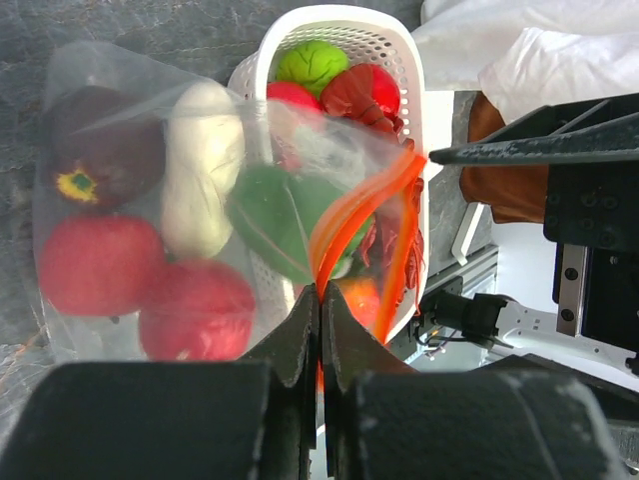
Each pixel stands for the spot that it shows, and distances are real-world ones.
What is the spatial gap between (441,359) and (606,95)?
60.3cm

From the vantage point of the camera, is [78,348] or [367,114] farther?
[367,114]

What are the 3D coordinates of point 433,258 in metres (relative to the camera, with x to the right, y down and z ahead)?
(0.201, 0.032, 0.725)

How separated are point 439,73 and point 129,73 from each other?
337 millimetres

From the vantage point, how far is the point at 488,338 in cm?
63.6

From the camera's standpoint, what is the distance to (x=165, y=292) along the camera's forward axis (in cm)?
24.5

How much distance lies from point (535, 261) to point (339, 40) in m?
0.738

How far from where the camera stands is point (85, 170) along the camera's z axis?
0.268m

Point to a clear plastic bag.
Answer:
(130,100)

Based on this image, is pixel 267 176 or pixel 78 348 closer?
pixel 267 176

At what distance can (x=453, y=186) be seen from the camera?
0.734 m

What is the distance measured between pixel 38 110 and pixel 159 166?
9.1 cm

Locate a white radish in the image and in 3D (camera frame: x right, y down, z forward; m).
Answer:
(205, 170), at (-0.079, -0.047, 0.257)

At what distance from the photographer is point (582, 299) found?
0.181 m

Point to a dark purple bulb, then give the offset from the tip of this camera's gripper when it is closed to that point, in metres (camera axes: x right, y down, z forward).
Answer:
[105,150], offset (-0.152, -0.082, 0.123)

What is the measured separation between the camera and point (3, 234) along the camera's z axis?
263 millimetres

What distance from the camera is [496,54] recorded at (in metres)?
0.414

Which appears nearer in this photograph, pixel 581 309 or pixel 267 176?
pixel 581 309

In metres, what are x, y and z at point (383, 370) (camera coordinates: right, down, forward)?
(0.011, 0.025, 0.076)

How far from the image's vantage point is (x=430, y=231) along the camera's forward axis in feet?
2.282
